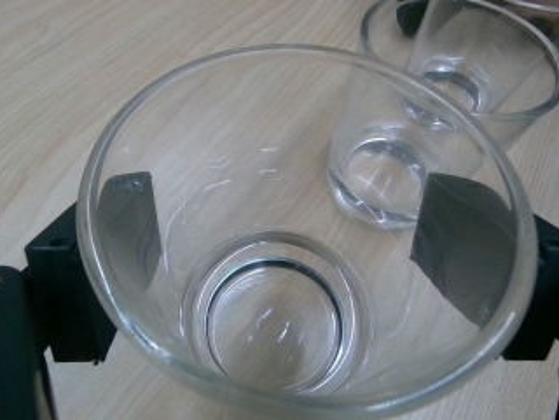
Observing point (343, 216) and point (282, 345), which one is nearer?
point (282, 345)

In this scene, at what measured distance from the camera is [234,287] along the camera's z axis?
6.62 inches

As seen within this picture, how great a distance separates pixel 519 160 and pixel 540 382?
5.01 inches

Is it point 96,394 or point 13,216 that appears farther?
point 13,216

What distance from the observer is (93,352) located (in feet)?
0.259

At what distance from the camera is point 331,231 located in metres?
0.182

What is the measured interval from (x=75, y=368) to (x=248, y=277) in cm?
7.8

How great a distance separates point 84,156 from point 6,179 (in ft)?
0.130

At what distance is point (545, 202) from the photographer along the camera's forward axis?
21.6 cm

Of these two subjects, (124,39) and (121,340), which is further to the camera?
(124,39)

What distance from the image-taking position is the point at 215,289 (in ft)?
0.543

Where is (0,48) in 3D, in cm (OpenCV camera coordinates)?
(-18.4, -10.7, 24.1)

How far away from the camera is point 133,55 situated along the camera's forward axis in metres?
0.249

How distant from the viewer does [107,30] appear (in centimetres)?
25.9

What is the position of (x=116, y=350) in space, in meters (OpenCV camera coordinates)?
(-0.066, 0.057, 0.150)

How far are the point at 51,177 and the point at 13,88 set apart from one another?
78 mm

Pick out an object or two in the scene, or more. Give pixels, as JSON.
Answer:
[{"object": "glass", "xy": [304, 237]}]

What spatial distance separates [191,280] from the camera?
16.1 centimetres
